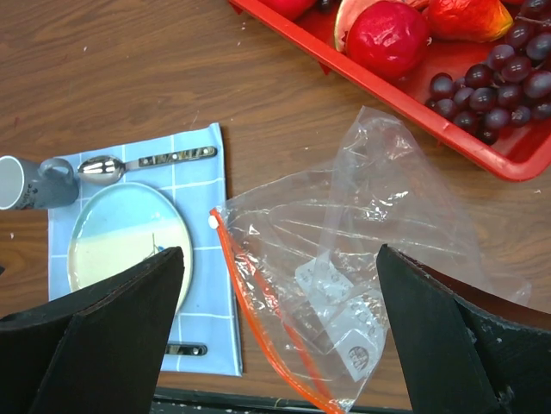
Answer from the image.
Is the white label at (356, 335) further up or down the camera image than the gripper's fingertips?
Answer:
down
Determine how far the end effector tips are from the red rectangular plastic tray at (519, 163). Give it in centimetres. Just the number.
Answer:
21
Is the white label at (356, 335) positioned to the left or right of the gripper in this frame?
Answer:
right
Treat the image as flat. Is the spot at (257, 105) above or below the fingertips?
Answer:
above
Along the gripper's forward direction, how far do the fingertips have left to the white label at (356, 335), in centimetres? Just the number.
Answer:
5
